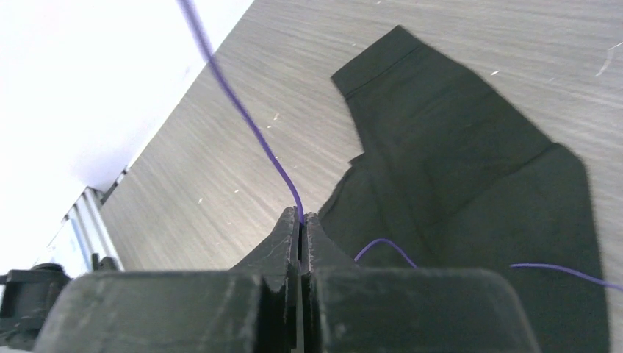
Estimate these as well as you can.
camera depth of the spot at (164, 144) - 57.6 centimetres
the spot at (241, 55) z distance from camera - 55.9 centimetres
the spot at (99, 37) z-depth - 54.8 centimetres
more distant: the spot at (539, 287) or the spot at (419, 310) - The spot at (539, 287)
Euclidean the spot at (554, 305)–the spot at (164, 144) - 58.2 centimetres
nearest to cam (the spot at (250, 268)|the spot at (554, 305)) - The spot at (250, 268)
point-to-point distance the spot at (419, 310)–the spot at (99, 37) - 69.0 centimetres
